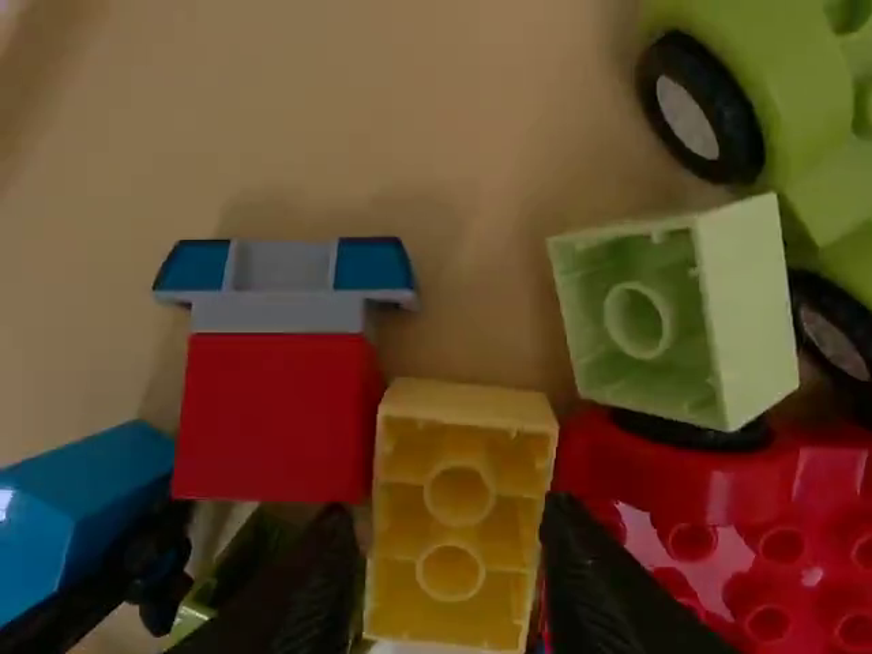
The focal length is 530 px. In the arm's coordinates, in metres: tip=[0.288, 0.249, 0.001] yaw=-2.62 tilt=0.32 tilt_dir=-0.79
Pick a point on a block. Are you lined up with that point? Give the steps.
Block: at (465, 453)
Where the gripper would land: (450, 525)
Error right in the picture: about 0.003 m
Error up in the picture: about 0.015 m
Picture right, in the arm's axes = (cos(yaw), sin(yaw)) = (cos(-2.62), sin(-2.62)) = (-0.867, -0.498)
Picture up, in the arm's axes = (-sin(yaw), cos(yaw)) = (0.498, -0.867)
Move = error right * picture right + error up * picture up = 0.003 * (-0.867, -0.498) + 0.015 * (0.498, -0.867) = (0.005, -0.014) m
New position = tip + move = (0.288, 0.249) + (0.005, -0.014) = (0.293, 0.235) m
Distance to move = sqrt(0.005^2 + (-0.014)^2) = 0.015 m
Lined up (within 0.02 m)? 0.015 < 0.02, so yes
